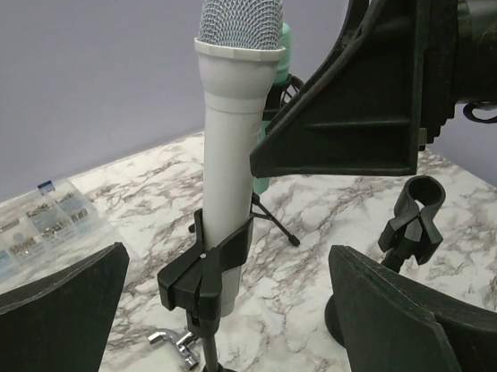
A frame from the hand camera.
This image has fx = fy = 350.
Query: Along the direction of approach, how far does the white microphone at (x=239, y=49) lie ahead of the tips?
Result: 9.0 cm.
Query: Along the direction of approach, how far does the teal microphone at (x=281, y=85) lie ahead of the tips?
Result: 26.8 cm.
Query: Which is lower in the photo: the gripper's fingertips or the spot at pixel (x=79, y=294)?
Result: The spot at pixel (x=79, y=294) is lower in the photo.
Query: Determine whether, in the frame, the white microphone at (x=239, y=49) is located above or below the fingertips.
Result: The white microphone at (x=239, y=49) appears above the fingertips in the frame.
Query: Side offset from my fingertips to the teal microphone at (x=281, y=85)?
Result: 4.6 cm to the right or so.
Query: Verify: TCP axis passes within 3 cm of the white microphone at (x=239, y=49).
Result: nope
